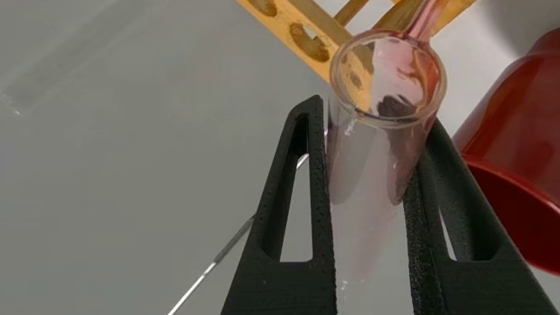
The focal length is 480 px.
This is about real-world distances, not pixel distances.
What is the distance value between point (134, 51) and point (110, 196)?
0.121 metres

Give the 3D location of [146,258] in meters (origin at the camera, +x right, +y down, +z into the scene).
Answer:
(-0.105, 0.080, 0.398)

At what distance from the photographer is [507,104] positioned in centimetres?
19.8

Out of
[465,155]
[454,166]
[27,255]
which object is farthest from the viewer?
[27,255]

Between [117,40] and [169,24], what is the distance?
4.5 cm

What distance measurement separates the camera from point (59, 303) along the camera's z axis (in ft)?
1.277

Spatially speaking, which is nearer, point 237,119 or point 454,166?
point 454,166

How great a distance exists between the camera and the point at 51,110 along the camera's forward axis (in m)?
0.397

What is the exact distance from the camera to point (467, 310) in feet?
0.234

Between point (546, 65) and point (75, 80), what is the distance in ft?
1.136

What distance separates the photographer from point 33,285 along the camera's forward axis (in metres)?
0.388

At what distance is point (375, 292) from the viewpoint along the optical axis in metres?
0.416

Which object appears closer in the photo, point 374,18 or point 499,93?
point 499,93

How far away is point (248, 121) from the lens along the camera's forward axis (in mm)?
416

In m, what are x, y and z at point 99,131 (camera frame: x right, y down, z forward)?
(-0.144, -0.021, 0.400)

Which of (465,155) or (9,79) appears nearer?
(465,155)

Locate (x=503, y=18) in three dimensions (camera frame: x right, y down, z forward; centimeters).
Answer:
(11.7, -7.3, 23.9)

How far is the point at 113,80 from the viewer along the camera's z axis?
40.4 centimetres

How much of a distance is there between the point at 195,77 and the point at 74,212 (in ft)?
0.470

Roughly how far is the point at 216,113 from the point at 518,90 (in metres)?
0.264

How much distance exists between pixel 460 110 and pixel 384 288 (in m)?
0.170

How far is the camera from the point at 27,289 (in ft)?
1.270

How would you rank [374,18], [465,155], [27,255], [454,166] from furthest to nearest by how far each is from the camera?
[27,255]
[374,18]
[465,155]
[454,166]
